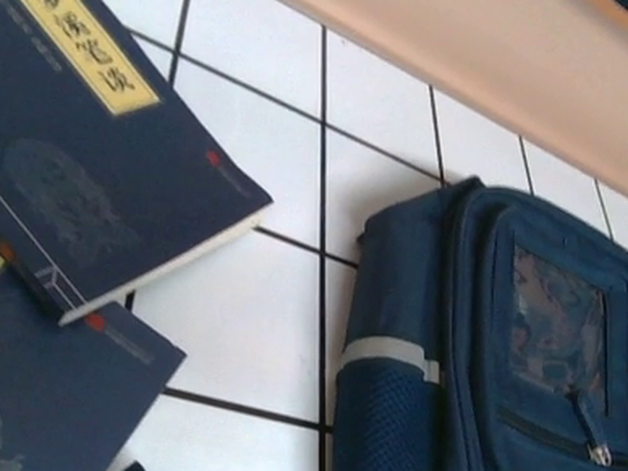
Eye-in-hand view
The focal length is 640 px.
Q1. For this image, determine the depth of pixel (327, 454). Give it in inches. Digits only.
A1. 11.4

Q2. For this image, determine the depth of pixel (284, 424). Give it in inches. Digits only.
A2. 11.2

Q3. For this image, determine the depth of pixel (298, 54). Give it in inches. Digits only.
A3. 17.2

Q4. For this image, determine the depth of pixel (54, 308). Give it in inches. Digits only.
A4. 9.3

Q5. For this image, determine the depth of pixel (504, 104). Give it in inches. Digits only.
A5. 22.2

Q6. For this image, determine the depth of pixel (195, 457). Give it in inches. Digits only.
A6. 10.0

